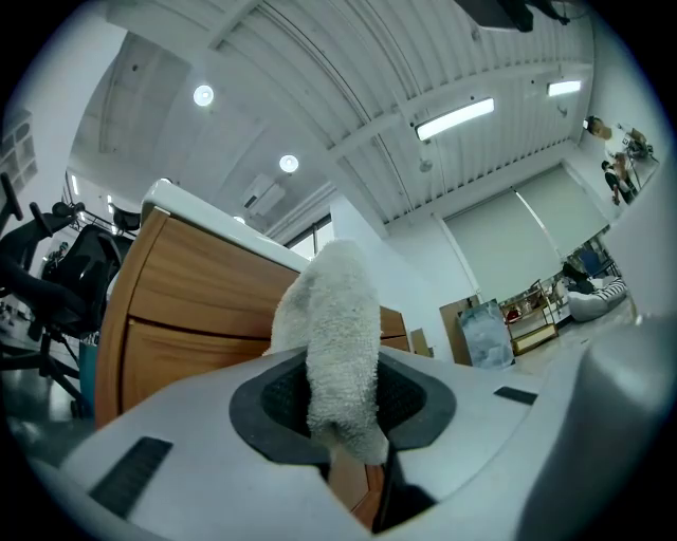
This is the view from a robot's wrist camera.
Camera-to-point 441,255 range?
about 8.9 feet

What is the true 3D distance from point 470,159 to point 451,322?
about 9.8 feet

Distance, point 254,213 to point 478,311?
about 24.1 feet

